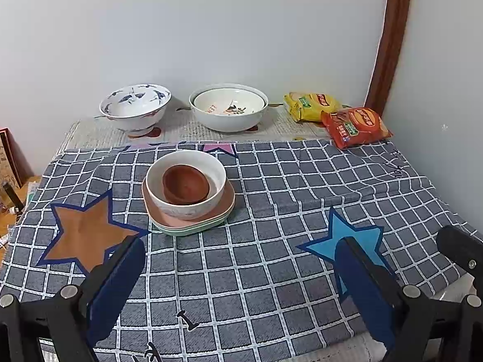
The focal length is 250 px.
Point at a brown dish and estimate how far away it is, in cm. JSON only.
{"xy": [186, 185], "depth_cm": 39.0}
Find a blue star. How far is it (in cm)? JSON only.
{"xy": [368, 237], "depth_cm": 38.7}
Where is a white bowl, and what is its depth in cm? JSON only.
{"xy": [206, 163], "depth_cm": 40.8}
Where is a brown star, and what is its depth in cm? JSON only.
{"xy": [88, 235], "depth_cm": 34.6}
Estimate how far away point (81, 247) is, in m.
0.331
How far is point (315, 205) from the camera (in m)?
0.427
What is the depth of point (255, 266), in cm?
34.5
